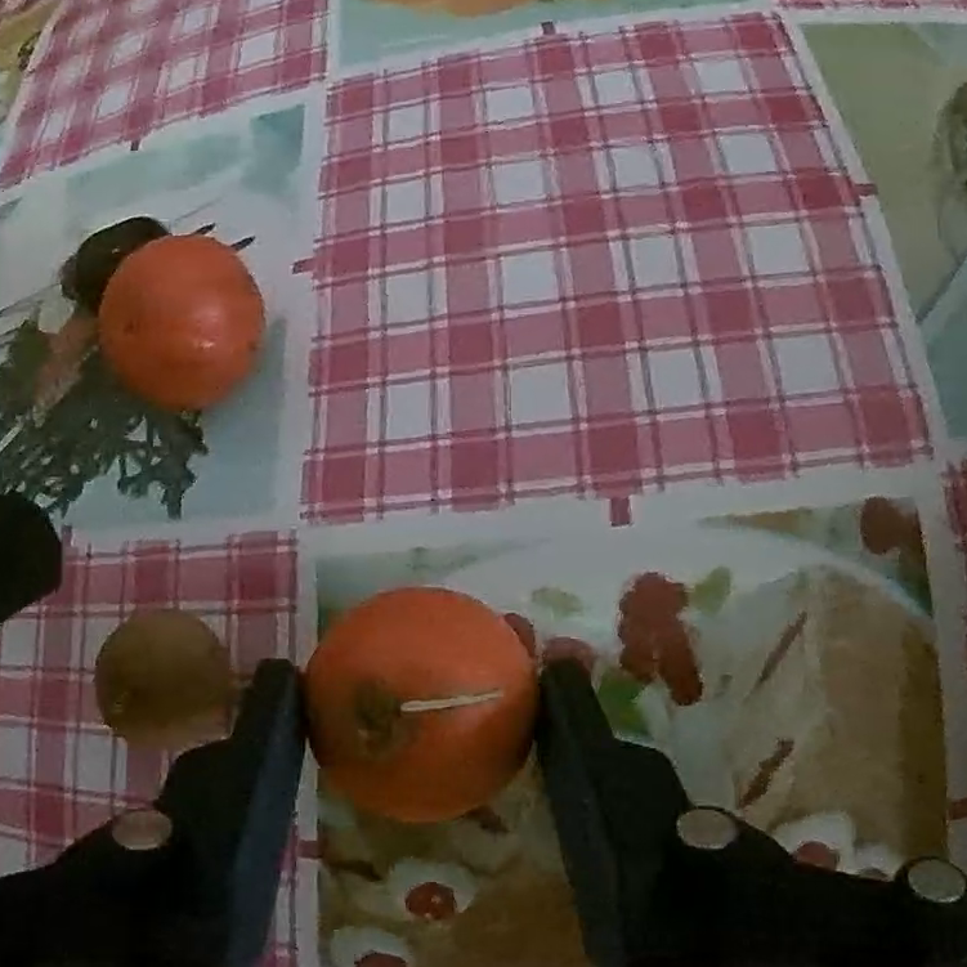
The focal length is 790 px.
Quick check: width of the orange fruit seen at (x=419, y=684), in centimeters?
Looks like 3.4 centimeters.
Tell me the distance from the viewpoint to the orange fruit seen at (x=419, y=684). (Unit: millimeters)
107 millimeters, roughly.
